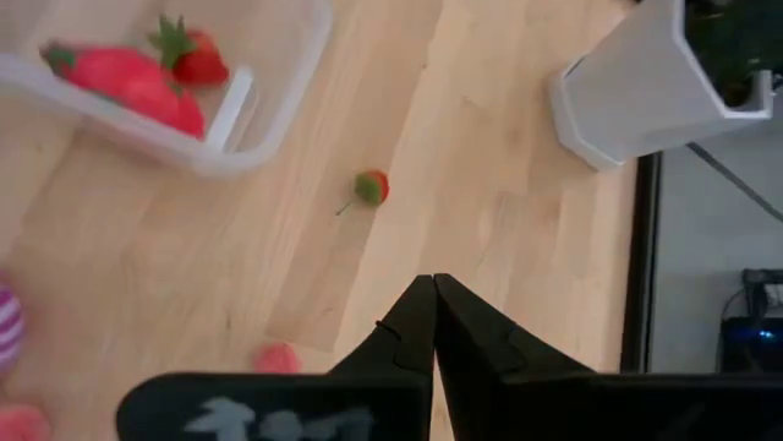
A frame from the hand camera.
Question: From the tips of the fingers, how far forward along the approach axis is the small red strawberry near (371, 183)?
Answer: Ignoring sideways offset, the small red strawberry near (371, 183) is ahead of the fingertips along the approach axis by 0.192 metres.

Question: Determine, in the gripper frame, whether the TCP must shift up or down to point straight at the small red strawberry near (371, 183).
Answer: In the gripper's frame, the vertical direction toward the small red strawberry near (371, 183) is down.

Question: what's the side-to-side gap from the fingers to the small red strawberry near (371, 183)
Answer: Measured sideways from the fingers, the position of the small red strawberry near (371, 183) is 0.027 metres left.

